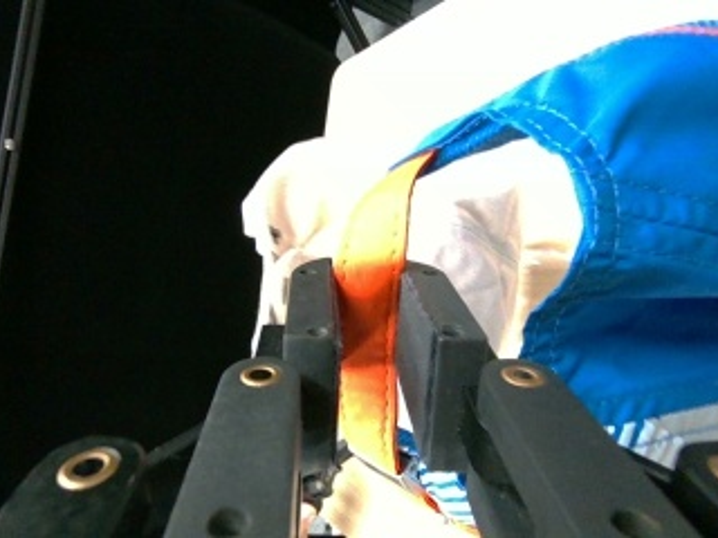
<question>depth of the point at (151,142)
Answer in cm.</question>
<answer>116.5 centimeters.</answer>
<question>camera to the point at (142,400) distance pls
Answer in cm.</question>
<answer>117.9 centimeters.</answer>
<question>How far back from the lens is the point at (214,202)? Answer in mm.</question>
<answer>1266 millimeters.</answer>
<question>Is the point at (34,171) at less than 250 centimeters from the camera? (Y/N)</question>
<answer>Y.</answer>
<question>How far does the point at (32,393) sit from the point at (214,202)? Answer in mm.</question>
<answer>618 millimeters.</answer>
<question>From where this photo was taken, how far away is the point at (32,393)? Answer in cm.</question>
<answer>103.7 centimeters.</answer>
